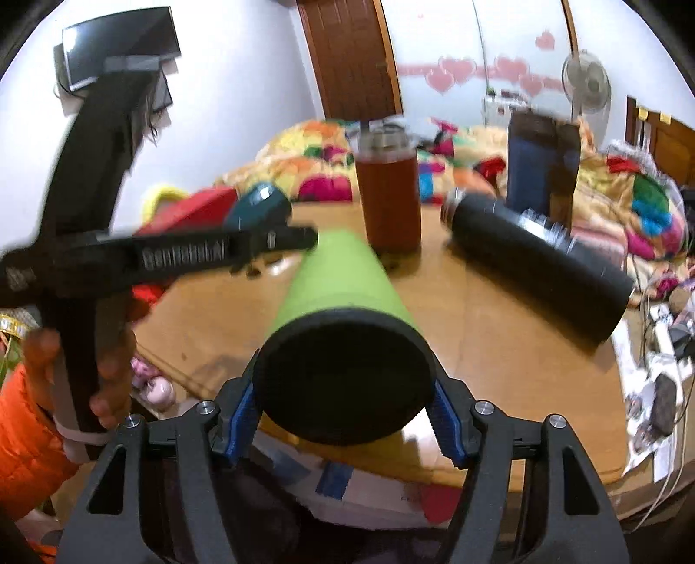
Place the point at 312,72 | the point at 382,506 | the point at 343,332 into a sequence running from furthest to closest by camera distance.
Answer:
the point at 312,72 > the point at 382,506 > the point at 343,332

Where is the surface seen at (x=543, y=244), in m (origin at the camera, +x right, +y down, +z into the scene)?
(0.163, -0.035, 0.170)

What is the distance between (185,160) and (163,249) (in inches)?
63.13

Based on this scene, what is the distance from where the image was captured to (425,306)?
0.218m

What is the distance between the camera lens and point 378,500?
22.5 centimetres

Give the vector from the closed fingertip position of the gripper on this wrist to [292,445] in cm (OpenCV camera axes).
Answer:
(-3.4, 6.9, 2.7)

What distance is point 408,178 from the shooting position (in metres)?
0.223

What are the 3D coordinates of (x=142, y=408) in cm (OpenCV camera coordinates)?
(-46.0, 27.9, 44.9)

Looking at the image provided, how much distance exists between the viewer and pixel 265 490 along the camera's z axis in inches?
8.76

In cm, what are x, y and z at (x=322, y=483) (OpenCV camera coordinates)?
(-2.0, 20.9, 23.3)

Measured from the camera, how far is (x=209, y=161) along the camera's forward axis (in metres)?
1.397

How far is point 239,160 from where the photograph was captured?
1650 mm

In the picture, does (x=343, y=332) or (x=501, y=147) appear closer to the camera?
(x=343, y=332)

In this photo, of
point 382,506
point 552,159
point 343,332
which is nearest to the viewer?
point 343,332

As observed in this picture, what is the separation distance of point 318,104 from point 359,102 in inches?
18.25

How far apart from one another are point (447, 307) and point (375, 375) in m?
0.149

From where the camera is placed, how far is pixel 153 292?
1.836ft

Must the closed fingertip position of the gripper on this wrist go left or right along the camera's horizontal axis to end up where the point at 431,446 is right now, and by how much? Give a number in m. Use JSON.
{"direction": "right", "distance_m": 0.053}

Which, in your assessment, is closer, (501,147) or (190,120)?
(501,147)

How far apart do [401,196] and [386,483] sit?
11.74 inches

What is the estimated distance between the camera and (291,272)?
11.44 inches

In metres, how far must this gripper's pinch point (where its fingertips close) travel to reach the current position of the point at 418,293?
0.126

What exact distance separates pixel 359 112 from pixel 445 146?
2.196 metres

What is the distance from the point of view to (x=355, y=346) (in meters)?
0.081

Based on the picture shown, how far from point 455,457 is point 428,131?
0.881 metres

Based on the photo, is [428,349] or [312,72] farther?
[312,72]

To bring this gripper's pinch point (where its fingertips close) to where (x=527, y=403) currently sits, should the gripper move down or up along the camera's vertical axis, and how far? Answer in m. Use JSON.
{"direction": "down", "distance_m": 0.040}
